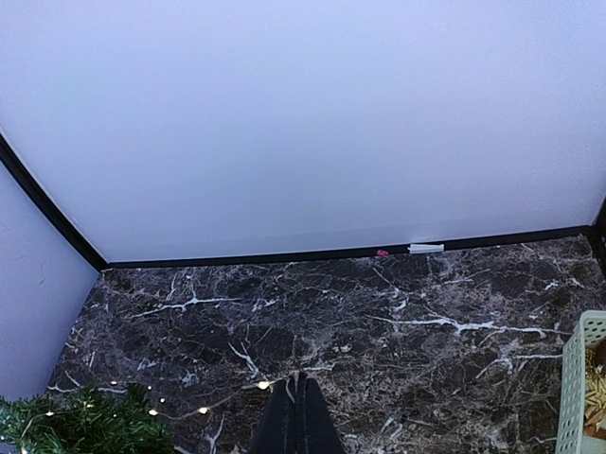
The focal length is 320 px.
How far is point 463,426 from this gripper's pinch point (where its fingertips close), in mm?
366

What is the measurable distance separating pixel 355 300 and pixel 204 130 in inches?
13.86

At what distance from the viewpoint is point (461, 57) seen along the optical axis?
1.059 ft

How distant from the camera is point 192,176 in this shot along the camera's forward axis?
0.53 meters

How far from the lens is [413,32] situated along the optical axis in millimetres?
316

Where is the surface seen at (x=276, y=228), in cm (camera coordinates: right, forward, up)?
(-3.3, 59.5, -0.1)

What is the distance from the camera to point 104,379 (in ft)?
1.69

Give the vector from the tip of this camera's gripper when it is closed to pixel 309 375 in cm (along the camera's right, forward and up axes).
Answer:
(2.1, 34.1, -16.1)

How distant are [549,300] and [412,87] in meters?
0.38

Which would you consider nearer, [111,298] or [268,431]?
[268,431]

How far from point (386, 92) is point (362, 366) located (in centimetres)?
37.1

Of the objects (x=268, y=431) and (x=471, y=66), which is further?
(x=471, y=66)

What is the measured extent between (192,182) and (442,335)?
471 millimetres

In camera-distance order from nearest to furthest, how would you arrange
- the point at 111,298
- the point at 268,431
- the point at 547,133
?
the point at 268,431 < the point at 547,133 < the point at 111,298

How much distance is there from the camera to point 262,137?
0.46 metres

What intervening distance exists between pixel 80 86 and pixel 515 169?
2.326 ft

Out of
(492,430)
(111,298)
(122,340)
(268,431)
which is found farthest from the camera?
(111,298)

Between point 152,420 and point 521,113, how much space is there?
1.891 ft

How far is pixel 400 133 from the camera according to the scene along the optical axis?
419mm

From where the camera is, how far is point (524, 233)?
0.49m

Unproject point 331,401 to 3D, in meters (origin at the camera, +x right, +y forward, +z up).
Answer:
(0.051, 0.398, -0.237)

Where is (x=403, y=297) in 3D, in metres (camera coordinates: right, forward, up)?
(0.170, 0.477, -0.108)

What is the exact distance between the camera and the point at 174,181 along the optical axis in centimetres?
54.8

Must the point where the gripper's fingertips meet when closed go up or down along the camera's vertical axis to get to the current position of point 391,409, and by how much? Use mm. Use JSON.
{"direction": "down", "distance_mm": 185}

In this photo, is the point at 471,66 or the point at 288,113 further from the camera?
the point at 288,113

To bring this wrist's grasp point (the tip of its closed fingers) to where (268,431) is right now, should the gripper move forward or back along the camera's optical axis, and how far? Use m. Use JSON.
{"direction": "back", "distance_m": 0.029}

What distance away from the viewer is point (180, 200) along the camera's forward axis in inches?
22.90
